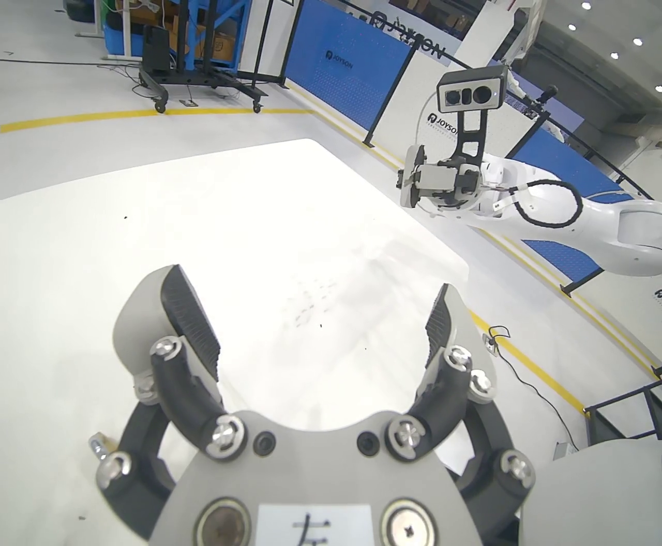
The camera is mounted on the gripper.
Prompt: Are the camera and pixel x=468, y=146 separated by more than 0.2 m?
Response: yes

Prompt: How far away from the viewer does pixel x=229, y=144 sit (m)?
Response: approx. 1.868 m

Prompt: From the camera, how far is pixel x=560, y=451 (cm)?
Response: approx. 125.2 cm

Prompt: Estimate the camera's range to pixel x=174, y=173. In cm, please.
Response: approx. 40.4 cm

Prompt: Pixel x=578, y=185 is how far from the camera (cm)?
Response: approx. 227.9 cm

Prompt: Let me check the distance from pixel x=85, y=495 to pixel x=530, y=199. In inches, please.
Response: approx. 20.5 in

